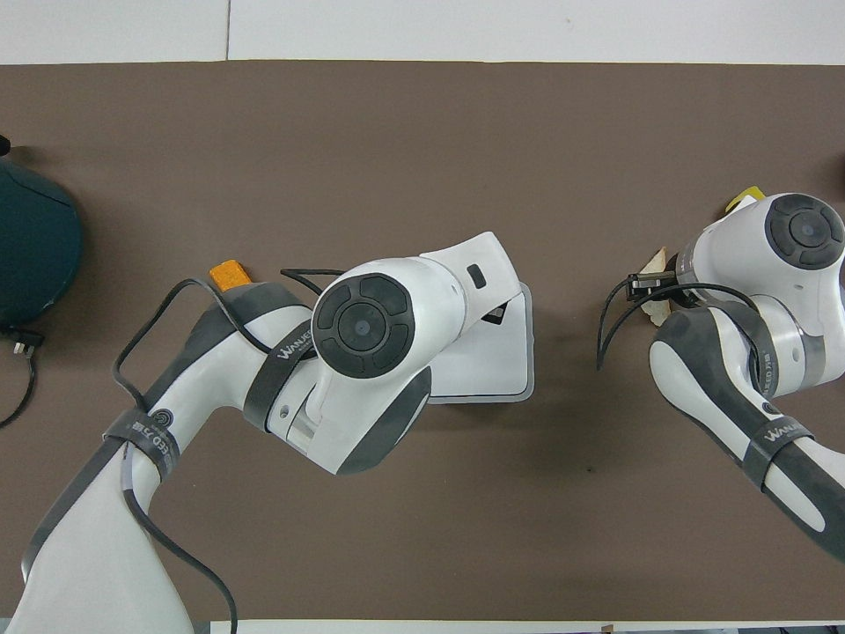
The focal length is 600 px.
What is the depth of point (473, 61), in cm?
89.8
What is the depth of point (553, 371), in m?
0.848
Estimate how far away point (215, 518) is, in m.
0.815
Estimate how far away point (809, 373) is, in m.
0.529
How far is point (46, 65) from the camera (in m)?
0.913
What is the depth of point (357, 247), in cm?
87.3
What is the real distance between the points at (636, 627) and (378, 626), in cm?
34.7
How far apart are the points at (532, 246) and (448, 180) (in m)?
0.155
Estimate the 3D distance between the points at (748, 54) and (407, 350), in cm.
79.5
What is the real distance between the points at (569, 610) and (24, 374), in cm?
82.4
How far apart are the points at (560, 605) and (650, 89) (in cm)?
74.2
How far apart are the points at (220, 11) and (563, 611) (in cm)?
100.1
